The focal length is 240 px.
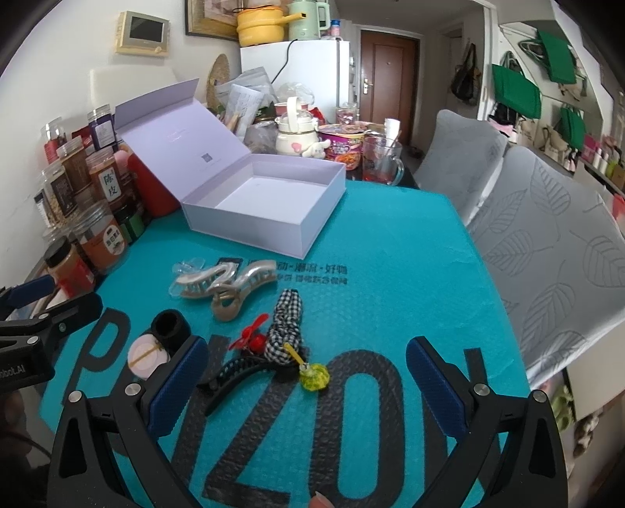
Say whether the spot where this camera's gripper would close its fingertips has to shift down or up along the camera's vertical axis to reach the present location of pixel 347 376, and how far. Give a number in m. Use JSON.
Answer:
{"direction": "down", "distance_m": 0.069}

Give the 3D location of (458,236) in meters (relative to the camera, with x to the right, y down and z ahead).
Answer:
(0.260, -0.052, 0.353)

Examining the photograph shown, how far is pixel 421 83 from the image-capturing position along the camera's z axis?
2.505 metres

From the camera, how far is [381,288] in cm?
29.2

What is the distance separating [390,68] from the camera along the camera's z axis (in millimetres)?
2577

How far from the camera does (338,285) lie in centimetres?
29.8

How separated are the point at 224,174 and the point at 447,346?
1.541 feet

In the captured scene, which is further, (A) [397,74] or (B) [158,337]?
(A) [397,74]

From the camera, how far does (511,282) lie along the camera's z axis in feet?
1.124

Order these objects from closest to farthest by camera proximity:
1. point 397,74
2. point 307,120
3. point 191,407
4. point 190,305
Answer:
point 191,407 < point 190,305 < point 307,120 < point 397,74

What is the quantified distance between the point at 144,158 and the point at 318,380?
439mm

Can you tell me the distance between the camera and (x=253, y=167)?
1.685 ft

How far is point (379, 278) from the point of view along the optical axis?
30.5 cm

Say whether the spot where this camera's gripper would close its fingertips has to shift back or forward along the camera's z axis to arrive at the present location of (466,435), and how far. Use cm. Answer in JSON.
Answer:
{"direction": "back", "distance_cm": 8.5}

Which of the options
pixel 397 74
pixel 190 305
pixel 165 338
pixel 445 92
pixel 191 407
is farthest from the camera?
pixel 397 74

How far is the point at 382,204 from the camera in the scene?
42.6cm

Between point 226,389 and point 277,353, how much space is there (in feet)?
0.206

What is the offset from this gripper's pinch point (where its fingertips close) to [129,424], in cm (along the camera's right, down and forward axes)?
(-5.3, 1.0, -8.5)

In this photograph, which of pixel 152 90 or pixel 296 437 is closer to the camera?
pixel 296 437

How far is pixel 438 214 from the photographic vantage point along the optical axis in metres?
0.397

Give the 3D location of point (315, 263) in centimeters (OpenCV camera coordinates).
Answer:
(1.2, -0.5, 32.9)

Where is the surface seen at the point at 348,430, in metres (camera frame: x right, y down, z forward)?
(0.036, 0.144, 0.174)

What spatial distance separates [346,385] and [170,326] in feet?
0.667

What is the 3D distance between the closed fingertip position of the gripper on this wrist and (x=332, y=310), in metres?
0.145

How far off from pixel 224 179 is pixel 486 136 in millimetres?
795

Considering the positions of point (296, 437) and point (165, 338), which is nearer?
point (296, 437)

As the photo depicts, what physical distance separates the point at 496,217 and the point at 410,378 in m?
0.432
